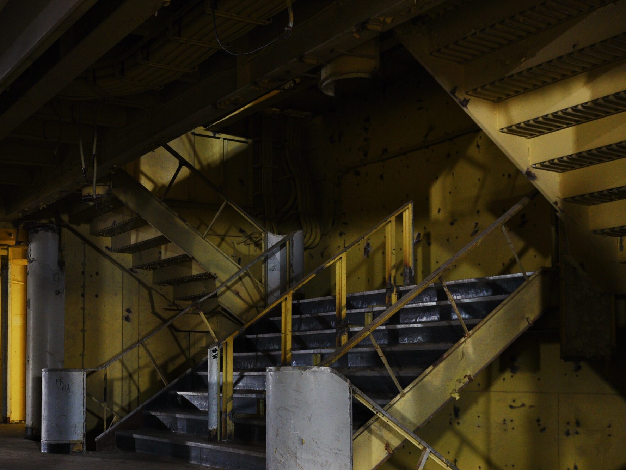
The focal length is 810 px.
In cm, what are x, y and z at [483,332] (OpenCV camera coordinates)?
(128, 73, 605)

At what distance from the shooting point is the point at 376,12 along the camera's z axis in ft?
14.3

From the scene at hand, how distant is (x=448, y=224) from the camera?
836 centimetres

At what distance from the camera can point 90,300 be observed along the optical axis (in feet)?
33.4

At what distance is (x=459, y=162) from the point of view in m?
8.26

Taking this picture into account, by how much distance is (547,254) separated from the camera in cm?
723

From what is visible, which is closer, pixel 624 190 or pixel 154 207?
pixel 624 190

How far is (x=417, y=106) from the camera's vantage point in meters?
8.83

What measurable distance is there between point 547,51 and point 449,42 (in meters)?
0.63

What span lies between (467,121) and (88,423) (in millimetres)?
5742

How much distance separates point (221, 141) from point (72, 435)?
4.53 meters

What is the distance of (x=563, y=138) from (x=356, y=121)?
4652 millimetres

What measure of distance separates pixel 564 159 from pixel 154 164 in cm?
602

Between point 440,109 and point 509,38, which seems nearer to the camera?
point 509,38

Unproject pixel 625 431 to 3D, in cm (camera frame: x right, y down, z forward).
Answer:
(253, 159, 651)

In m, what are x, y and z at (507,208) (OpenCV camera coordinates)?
(1.86, -0.25, 7.70)

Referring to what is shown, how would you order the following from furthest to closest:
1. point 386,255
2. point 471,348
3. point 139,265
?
point 139,265 > point 386,255 > point 471,348

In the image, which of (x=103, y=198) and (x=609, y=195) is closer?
(x=609, y=195)

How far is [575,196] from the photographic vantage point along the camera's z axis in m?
5.45

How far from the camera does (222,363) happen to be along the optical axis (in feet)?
23.1

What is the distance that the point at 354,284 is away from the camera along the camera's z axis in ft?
31.7

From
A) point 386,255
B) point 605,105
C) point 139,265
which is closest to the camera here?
point 605,105

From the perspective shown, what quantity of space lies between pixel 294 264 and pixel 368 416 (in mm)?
3846
